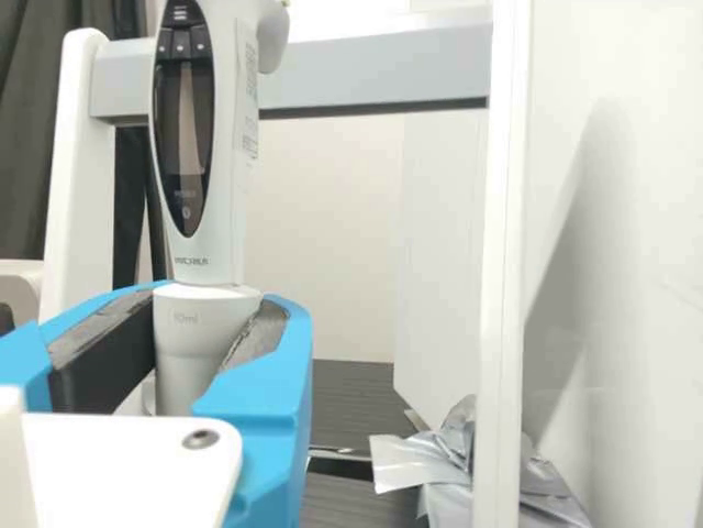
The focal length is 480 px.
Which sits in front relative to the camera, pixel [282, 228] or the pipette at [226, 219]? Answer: The pipette at [226, 219], it seems.
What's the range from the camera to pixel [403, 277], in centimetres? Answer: The camera is 55.0 cm from pixel [403, 277].
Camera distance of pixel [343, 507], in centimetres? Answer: The camera is 42.8 cm from pixel [343, 507].
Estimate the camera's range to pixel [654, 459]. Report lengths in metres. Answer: Estimated at 0.258 m.
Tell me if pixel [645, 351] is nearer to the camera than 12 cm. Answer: nope
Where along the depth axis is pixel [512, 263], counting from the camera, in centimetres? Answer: 23.6 cm from the camera.
